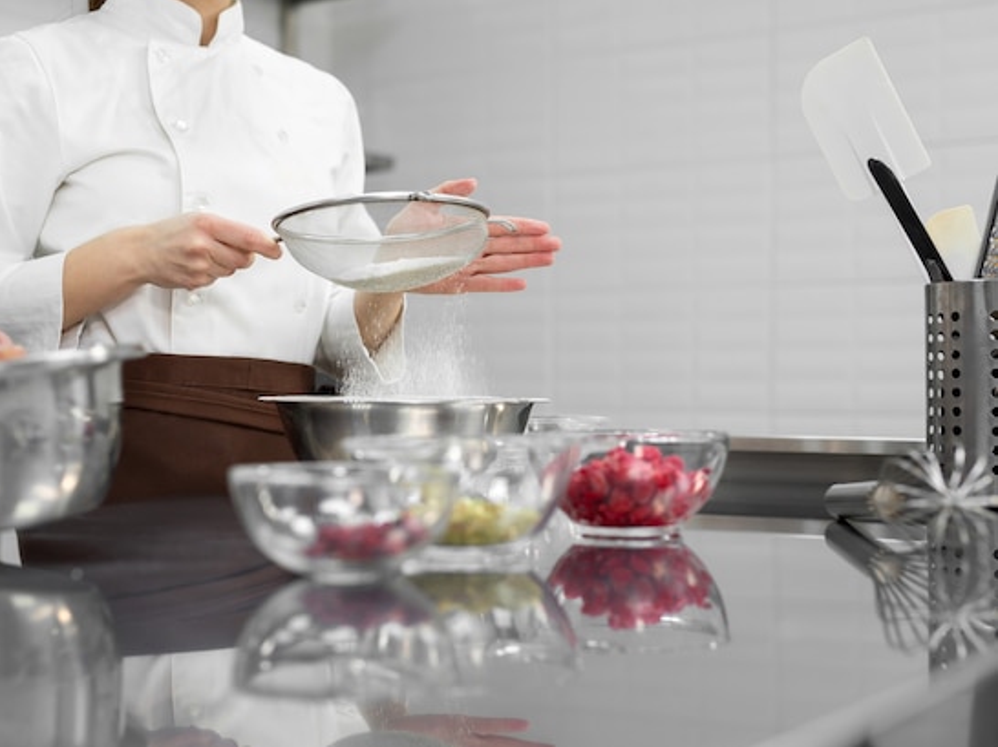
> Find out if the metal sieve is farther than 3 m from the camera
nope
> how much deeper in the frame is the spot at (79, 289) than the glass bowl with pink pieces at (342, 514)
My estimate is 0.80 m.
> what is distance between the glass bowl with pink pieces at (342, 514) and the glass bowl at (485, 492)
0.14 m or so.
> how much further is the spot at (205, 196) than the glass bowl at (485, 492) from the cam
0.81 m more distance.
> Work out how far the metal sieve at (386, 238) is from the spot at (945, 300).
The distance is about 0.49 m.
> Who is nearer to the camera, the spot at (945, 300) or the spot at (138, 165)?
The spot at (945, 300) is closest.
